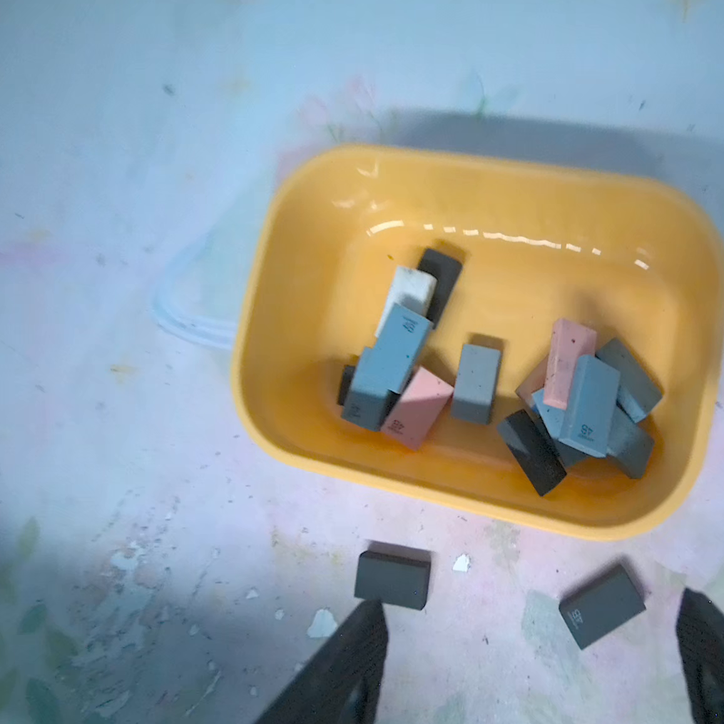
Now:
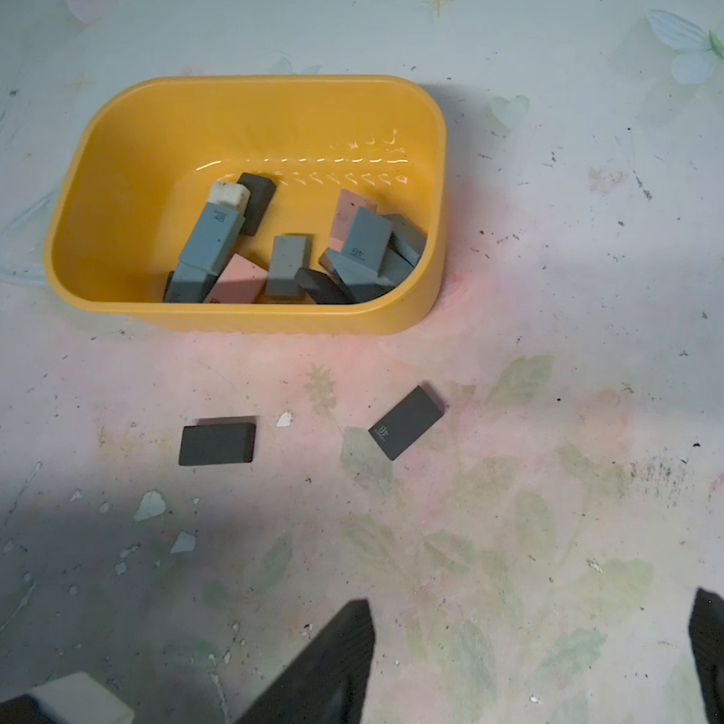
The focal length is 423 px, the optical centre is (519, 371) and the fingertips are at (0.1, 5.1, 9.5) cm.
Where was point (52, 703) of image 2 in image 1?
out of view
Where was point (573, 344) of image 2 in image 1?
out of view
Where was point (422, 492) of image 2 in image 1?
[611, 687]
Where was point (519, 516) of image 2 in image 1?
out of view
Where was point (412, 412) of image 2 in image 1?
[612, 601]
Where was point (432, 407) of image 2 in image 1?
[633, 593]
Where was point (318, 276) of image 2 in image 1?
[522, 424]
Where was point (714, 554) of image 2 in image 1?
out of view
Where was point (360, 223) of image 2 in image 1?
[588, 379]
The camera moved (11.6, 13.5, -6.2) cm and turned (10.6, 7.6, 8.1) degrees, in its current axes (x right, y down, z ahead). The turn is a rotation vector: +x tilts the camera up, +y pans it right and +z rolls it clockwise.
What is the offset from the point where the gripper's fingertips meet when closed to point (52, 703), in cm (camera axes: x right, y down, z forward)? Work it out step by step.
In image 1: out of view, so can't triangulate
Estimated depth ≈ 14.5 cm
Right of the camera ≈ -16.1 cm
Down from the camera ≈ 10.6 cm
Offset = (right, down, depth) - fingertips = (-16.1, 10.6, 14.5) - (0.1, 5.1, 9.5) = (-16.2, 5.5, 5.0) cm
Between the fingers? no
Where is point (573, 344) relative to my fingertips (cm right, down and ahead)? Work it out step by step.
In image 1: out of view, so can't triangulate
Estimated depth ≈ 30.5 cm
Right of the camera = (x - centre x) · depth / focal length = (573 - 519) · 30.5 / 423 = 3.9 cm
Down from the camera = (y - centre y) · depth / focal length = (344 - 371) · 30.5 / 423 = -1.9 cm
Offset = (right, down, depth) - fingertips = (3.9, -1.9, 30.5) - (0.1, 5.1, 9.5) = (3.8, -7.0, 21.0) cm
Between the fingers? no
